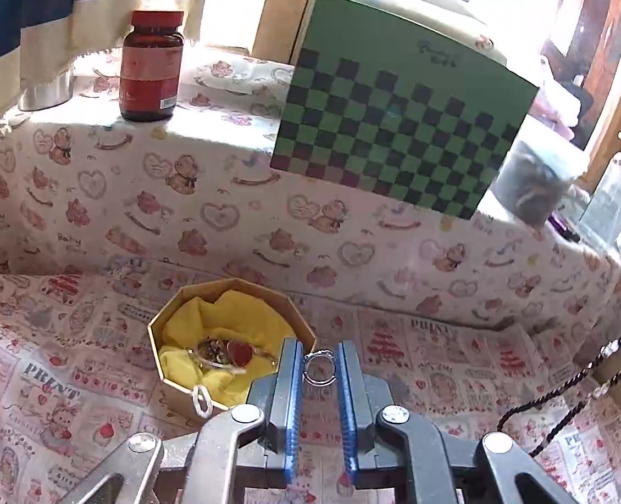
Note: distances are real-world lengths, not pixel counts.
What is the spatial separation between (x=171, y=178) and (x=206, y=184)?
34 mm

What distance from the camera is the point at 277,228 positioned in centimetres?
30.7

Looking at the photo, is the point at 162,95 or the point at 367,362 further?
the point at 367,362

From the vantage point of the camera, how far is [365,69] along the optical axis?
195 mm

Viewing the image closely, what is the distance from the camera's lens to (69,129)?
0.237 m

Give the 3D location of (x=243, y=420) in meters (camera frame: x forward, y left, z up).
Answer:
(0.072, 0.016, -0.040)

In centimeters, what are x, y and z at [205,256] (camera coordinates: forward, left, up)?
(32.5, 10.4, -0.4)

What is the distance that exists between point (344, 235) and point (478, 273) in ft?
0.529

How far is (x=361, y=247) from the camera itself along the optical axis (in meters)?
0.321

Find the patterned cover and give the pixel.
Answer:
(41, 389)

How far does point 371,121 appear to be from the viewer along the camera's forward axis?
8.61 inches

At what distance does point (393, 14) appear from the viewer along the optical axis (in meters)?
0.169

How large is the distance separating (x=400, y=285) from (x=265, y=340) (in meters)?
0.161

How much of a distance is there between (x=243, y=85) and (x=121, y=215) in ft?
0.600

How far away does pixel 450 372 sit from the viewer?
31.7 cm

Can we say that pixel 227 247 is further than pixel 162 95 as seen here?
Yes

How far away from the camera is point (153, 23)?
211 millimetres

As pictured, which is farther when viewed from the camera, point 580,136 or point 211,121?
point 580,136

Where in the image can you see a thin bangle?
(221,362)

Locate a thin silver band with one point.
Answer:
(317, 370)
